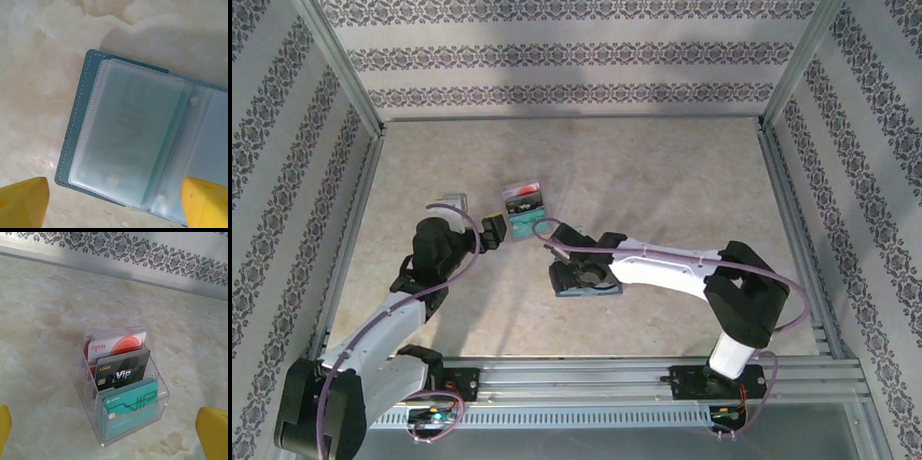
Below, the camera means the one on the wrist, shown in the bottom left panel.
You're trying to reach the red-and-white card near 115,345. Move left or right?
right
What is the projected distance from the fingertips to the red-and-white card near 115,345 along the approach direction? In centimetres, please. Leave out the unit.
15.2
